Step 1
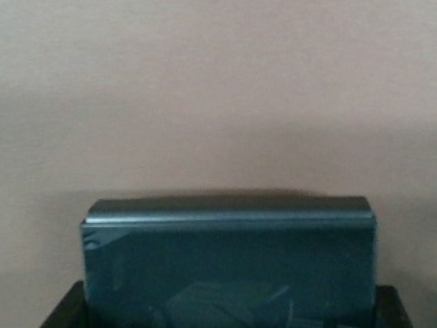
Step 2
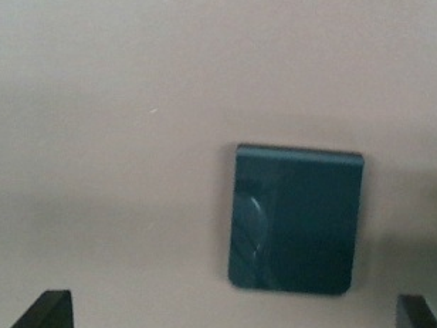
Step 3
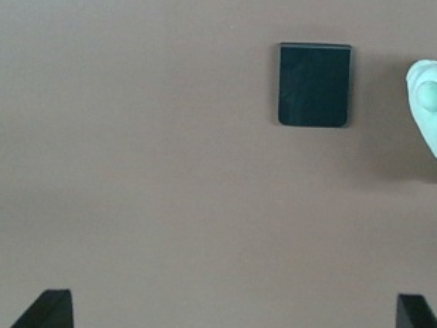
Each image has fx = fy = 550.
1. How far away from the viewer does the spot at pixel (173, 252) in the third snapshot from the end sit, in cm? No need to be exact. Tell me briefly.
It's roughly 14 centimetres from the lens.
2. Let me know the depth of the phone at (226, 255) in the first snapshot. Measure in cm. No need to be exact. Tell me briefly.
Estimated at 14 centimetres.
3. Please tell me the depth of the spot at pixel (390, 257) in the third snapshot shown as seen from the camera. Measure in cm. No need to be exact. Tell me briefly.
60 centimetres, roughly.
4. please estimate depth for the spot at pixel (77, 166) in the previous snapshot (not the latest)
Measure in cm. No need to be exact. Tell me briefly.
About 33 centimetres.
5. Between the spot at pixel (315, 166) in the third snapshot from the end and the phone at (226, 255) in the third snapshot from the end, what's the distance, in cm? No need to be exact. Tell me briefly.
Somewhere around 4 centimetres.
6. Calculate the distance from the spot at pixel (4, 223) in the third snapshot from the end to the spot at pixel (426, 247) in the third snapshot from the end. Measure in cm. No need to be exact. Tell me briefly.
It comes to 13 centimetres.
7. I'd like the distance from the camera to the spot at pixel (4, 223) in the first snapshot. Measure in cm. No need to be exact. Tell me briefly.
Approximately 17 centimetres.
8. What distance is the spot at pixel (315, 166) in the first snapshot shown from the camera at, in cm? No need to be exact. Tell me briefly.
It's about 16 centimetres away.
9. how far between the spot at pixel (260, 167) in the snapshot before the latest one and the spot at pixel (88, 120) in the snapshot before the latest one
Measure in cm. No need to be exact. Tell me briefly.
roughly 10 centimetres
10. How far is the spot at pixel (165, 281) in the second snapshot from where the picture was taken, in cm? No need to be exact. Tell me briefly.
Looks like 35 centimetres.
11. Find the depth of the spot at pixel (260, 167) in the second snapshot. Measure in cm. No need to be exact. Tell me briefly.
Depth: 31 centimetres.
